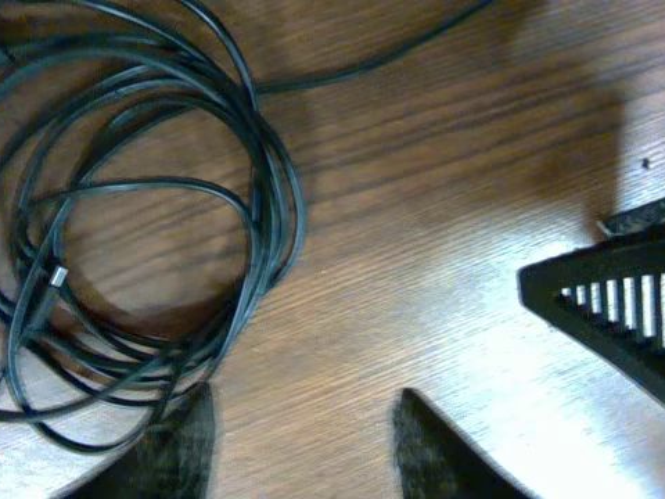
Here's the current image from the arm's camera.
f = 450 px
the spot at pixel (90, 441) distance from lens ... 0.18 m.
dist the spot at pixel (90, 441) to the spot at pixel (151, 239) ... 0.09 m.
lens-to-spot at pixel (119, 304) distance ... 0.17 m.
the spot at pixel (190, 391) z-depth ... 0.18 m.
